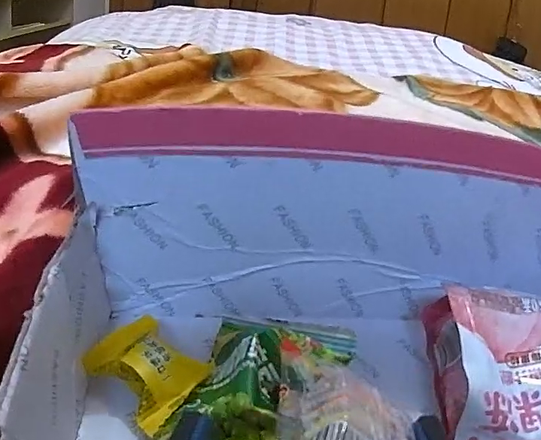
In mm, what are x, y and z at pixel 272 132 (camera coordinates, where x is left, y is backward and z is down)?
(0, -142, -27)

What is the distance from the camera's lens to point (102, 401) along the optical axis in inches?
5.75

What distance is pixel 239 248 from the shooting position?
0.552 ft

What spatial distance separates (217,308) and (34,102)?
293 mm

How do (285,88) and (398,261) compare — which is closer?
(398,261)

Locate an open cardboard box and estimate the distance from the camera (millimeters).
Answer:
[296,243], 169 millimeters

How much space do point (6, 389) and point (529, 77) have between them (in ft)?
3.130

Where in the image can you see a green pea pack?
(251,394)

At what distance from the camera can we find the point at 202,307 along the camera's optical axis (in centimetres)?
18.3

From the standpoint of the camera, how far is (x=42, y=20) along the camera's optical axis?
5.467 feet

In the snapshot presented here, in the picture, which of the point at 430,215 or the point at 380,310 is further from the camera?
the point at 380,310

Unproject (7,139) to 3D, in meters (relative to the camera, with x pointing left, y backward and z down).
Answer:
(0.200, -0.309, -0.070)

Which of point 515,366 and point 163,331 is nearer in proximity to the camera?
point 515,366

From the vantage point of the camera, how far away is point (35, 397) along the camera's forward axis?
0.105 m

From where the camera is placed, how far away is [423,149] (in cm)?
14.7

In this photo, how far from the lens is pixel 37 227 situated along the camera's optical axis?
8.42 inches

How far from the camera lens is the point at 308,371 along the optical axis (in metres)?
0.118

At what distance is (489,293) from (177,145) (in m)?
0.119

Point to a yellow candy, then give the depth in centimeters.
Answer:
[146,375], 13.3 centimeters

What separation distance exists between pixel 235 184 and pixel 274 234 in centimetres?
2.5
